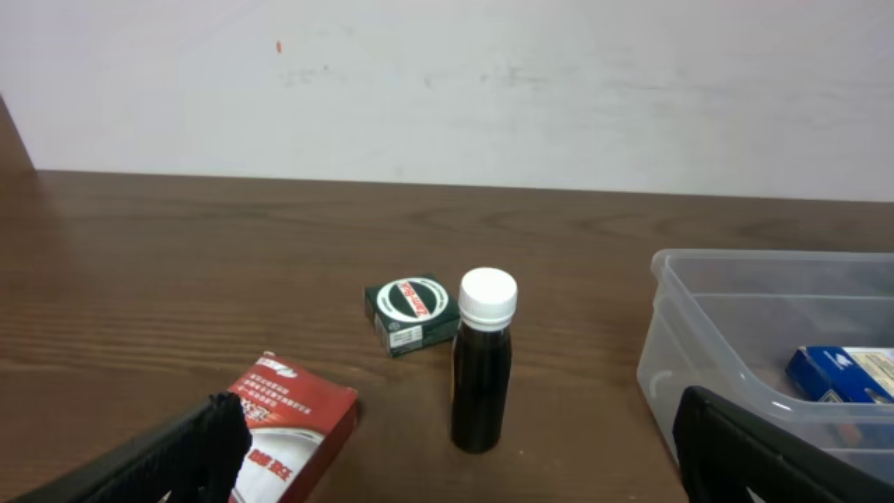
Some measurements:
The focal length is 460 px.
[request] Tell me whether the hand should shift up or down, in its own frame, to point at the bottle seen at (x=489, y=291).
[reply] down
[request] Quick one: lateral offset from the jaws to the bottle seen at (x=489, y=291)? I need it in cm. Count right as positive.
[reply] +2.0
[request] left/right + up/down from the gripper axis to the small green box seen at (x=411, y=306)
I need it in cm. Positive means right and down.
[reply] (-3.0, +11.9)
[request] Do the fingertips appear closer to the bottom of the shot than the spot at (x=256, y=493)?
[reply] no
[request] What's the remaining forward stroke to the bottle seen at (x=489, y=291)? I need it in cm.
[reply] 12.6
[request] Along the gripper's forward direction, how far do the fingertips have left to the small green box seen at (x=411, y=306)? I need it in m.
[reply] 0.226
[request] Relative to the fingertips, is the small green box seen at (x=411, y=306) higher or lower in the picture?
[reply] higher
